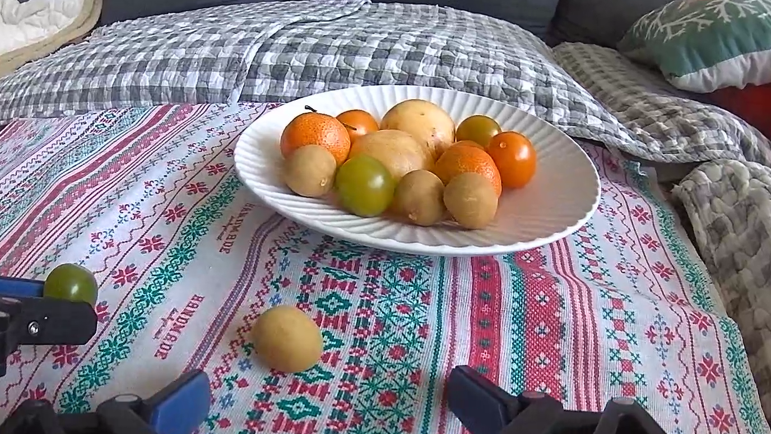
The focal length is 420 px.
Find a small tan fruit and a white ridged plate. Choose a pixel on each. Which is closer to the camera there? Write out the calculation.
Small tan fruit: at (286, 338), depth ≈ 15.4 cm
White ridged plate: at (269, 177), depth ≈ 21.2 cm
Compare the depths: 15.4 < 21.2
Closer: small tan fruit
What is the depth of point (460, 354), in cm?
16.2
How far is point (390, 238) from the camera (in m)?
0.163
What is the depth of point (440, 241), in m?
0.167
